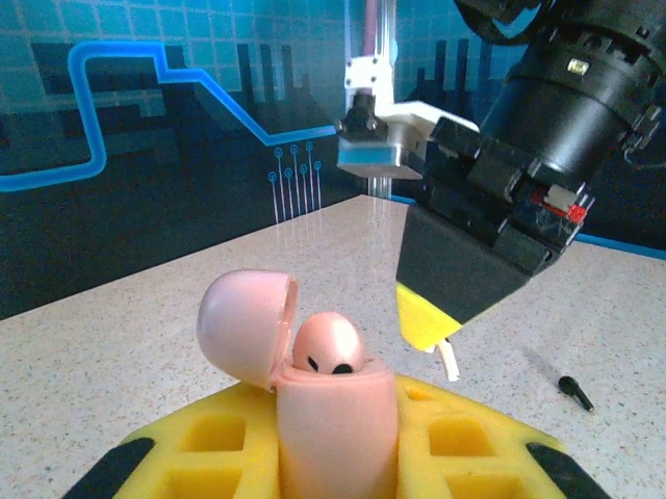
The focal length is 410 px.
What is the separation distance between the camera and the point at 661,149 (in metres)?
0.56

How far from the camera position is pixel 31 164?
17.97 inches

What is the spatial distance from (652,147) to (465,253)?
1.902ft

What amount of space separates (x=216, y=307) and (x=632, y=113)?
0.17m

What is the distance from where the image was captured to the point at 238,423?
0.07 m

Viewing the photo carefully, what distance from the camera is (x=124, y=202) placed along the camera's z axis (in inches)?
21.20

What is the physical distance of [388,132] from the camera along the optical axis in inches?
8.17

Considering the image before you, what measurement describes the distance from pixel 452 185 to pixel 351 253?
429 mm

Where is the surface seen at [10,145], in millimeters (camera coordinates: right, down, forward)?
(-352, -114, 439)

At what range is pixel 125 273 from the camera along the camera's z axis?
0.56 m

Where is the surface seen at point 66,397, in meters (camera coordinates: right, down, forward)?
(-0.230, 0.128, 0.346)

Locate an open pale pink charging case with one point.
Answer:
(335, 447)

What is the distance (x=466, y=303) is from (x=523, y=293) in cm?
35.3

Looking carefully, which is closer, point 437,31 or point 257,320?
point 257,320

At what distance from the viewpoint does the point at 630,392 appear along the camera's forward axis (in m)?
0.33

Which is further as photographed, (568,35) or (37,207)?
(37,207)

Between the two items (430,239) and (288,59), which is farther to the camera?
(288,59)

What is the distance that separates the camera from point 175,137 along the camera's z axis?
22.39 inches
